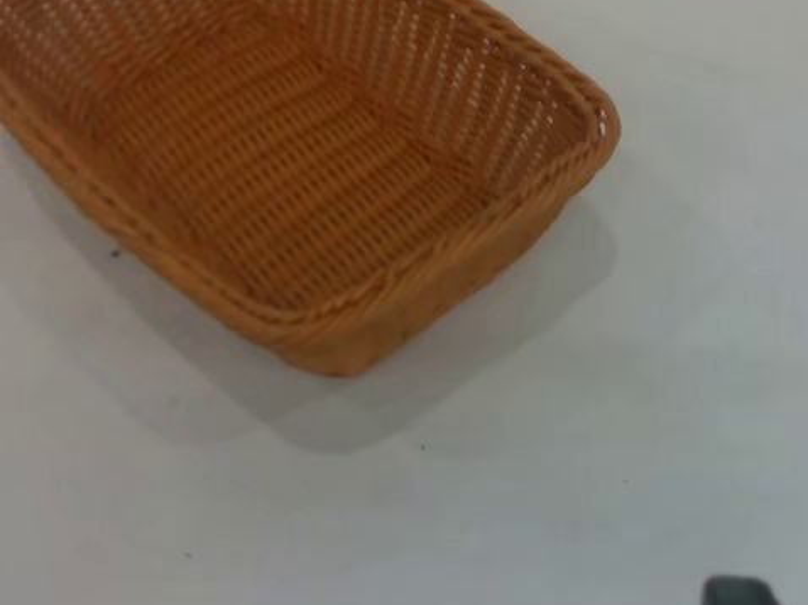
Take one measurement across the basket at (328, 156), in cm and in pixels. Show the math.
Actual span: about 22.2 cm
Edge pixels: (53, 177), (592, 177)
Span in the image = 592 - 53 = 539 px
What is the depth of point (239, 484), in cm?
45.7
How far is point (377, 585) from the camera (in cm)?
43.7
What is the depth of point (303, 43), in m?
0.581
